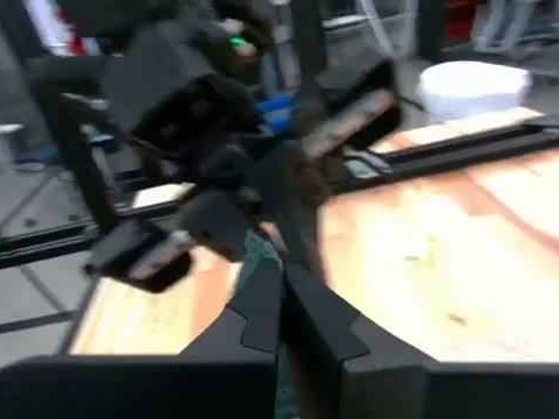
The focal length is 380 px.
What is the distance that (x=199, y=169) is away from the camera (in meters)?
0.181

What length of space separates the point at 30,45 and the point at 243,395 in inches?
20.79

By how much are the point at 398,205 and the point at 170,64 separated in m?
0.428

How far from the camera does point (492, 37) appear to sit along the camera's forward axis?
3.014 m

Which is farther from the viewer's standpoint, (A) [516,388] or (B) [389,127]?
(B) [389,127]

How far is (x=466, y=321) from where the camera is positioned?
1.153 feet

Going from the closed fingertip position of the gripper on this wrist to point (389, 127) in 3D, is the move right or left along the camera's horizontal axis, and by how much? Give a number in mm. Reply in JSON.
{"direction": "right", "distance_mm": 57}

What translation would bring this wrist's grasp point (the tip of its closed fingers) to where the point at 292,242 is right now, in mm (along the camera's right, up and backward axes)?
(4, 5, -49)

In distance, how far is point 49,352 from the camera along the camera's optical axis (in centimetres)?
147.9

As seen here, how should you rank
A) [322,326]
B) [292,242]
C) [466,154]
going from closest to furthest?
[322,326] → [292,242] → [466,154]

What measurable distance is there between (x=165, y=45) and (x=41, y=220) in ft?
9.131

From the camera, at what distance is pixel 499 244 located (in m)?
0.428

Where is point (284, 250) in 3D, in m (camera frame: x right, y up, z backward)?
(0.002, -0.017, -0.160)

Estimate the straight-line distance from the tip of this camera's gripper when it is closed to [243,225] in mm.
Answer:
70

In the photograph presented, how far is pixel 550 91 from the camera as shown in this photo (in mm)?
2807

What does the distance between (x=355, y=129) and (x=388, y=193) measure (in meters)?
0.371

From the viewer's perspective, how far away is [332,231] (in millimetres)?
502

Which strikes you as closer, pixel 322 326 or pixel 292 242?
pixel 322 326

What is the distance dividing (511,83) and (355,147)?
1.660 metres

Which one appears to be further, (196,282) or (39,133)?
(39,133)

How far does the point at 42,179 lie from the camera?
3074 mm

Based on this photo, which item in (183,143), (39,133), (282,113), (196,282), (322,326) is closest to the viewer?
(322,326)

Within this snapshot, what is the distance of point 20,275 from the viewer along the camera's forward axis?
200.3 cm

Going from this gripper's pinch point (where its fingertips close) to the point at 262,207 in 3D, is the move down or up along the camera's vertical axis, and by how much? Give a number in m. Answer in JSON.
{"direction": "up", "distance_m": 0.020}

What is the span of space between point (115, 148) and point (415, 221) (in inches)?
85.26

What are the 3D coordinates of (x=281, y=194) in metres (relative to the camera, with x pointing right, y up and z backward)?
(0.000, 0.006, -0.167)

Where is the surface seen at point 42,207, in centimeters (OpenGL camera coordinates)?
(-173.4, 1.4, -260.1)
